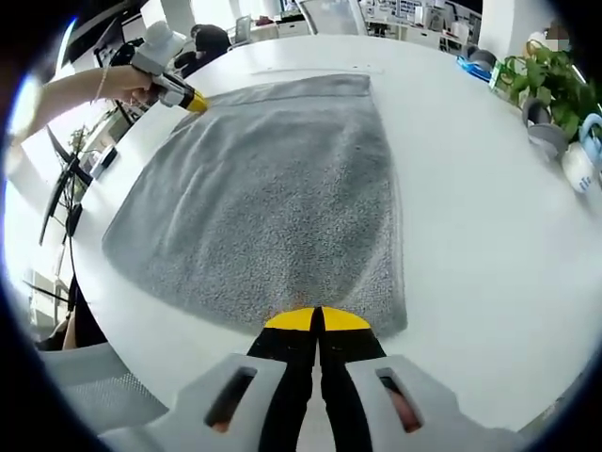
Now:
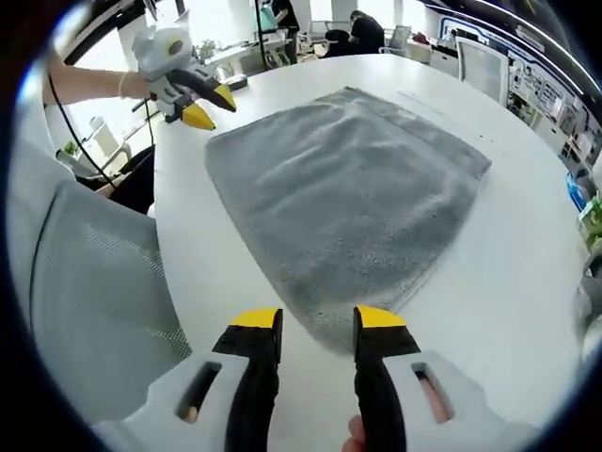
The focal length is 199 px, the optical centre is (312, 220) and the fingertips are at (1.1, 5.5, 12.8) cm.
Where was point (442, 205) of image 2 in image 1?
[357, 134]
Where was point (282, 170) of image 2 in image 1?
[180, 218]
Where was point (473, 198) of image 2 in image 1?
[376, 112]
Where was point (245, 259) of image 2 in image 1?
[206, 329]
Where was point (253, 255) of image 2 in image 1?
[212, 322]
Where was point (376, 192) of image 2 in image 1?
[283, 167]
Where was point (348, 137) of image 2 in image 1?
[221, 141]
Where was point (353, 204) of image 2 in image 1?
[270, 196]
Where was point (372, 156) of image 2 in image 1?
[256, 140]
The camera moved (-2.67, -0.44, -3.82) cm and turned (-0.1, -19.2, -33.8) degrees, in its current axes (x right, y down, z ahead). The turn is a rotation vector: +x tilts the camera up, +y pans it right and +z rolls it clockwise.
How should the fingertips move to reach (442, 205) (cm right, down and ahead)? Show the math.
In image 1: (357, 134)
Lens distortion: too large to triangulate
Depth ≈ 19.0 cm
Right of the camera ≈ 14.7 cm
Down from the camera ≈ -1.7 cm
From the fingertips = (right, down, depth) − fingertips = (14.7, -1.7, 19.0) − (1.1, 5.5, 12.8) = (13.6, -7.2, 6.2) cm
Between the fingers? no
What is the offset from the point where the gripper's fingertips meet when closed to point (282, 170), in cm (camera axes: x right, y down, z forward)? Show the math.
In image 1: (180, 218)
Lens distortion: too large to triangulate
Depth ≈ 23.9 cm
Right of the camera = (x − centre x) × depth / focal length = (282 − 312) × 23.9 / 199 = -3.6 cm
Down from the camera = (y − centre y) × depth / focal length = (170 − 220) × 23.9 / 199 = -6.0 cm
From the fingertips = (right, down, depth) − fingertips = (-3.6, -6.0, 23.9) − (1.1, 5.5, 12.8) = (-4.7, -11.5, 11.1) cm
Between the fingers? no
